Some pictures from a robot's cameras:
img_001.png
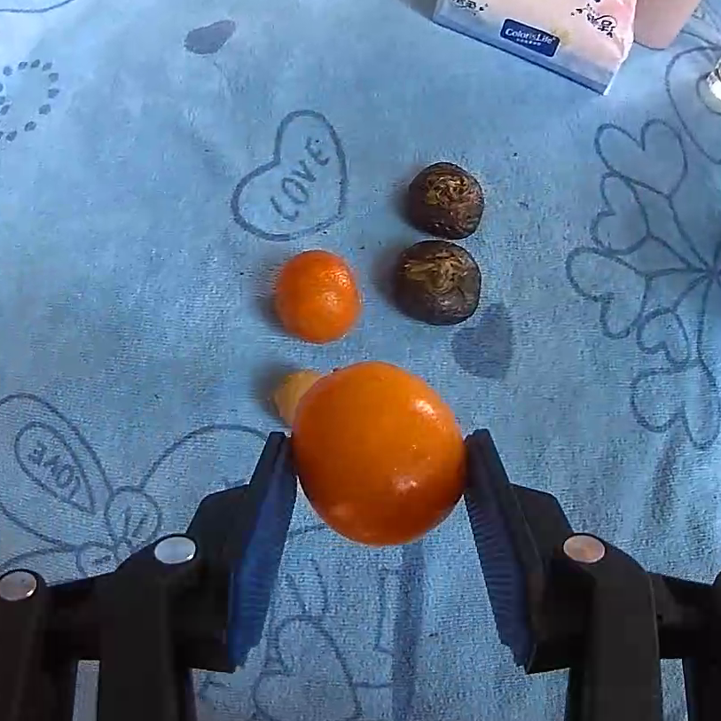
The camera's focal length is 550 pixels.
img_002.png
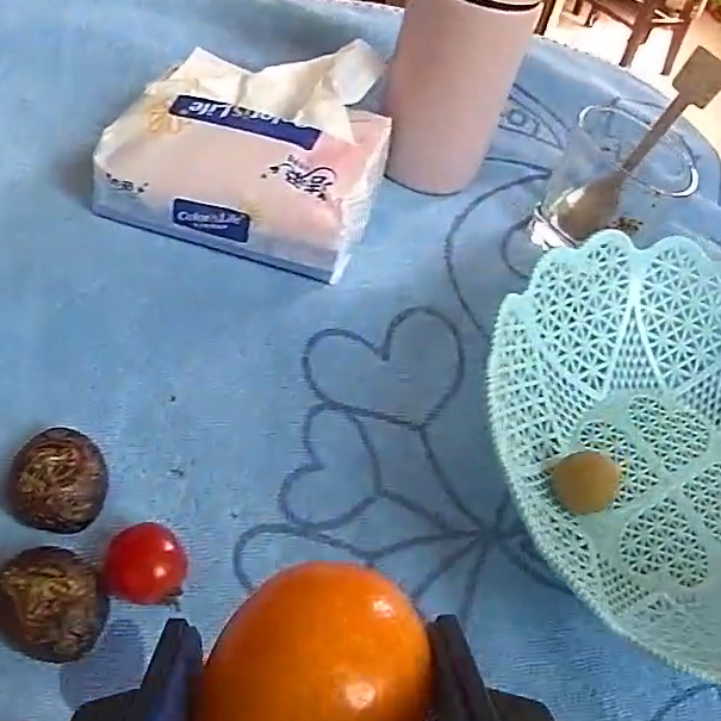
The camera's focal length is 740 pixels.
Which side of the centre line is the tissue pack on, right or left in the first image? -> Right
